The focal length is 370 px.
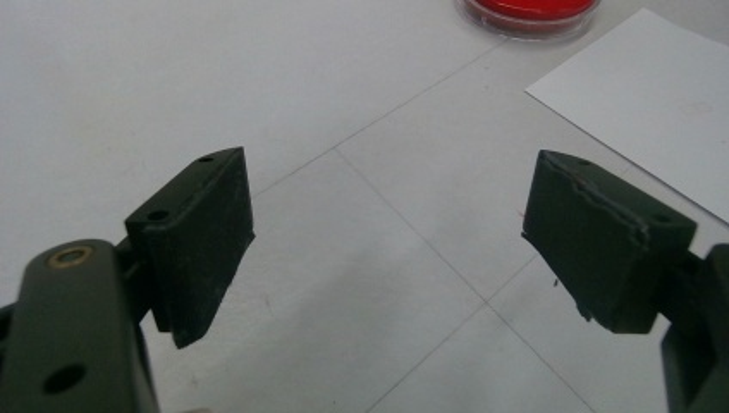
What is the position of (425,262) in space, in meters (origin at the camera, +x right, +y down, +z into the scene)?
(0.023, 0.021, 0.140)

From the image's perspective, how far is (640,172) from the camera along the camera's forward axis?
15.8cm

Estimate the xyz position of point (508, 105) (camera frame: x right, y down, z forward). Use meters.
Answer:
(0.070, -0.049, 0.181)

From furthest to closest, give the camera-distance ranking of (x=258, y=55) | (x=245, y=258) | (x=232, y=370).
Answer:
(x=258, y=55) → (x=245, y=258) → (x=232, y=370)

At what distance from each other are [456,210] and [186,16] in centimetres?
20.1

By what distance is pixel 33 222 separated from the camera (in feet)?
0.497

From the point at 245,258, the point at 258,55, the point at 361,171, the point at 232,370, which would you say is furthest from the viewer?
the point at 258,55

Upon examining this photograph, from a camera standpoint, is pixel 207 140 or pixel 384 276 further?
pixel 207 140

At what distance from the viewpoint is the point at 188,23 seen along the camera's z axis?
22.2cm

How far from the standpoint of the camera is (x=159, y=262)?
69mm

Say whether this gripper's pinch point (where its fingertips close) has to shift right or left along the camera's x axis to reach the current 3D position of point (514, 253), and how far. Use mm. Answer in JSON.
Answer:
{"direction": "right", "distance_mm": 52}

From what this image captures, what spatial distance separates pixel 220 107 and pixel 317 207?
0.078 m

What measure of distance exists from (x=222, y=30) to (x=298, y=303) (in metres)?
0.172

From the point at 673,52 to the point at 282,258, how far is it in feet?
0.743

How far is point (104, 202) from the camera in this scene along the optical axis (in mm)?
156

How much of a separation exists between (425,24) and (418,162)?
0.101m

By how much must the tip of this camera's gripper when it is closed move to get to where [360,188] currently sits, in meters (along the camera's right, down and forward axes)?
(-0.007, -0.003, 0.050)

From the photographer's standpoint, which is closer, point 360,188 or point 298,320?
point 298,320

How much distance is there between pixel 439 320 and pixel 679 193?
0.116 m

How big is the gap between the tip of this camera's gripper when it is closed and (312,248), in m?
0.049

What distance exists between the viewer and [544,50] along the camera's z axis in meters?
0.201

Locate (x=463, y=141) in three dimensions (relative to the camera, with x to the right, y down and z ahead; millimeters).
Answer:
(45, -29, 170)

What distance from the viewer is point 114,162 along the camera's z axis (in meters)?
0.167

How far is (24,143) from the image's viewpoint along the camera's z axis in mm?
174

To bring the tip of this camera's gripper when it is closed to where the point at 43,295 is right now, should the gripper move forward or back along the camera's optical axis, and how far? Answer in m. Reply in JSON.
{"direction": "back", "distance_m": 0.049}

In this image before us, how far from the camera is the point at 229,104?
0.608ft

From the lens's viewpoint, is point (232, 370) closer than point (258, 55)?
Yes
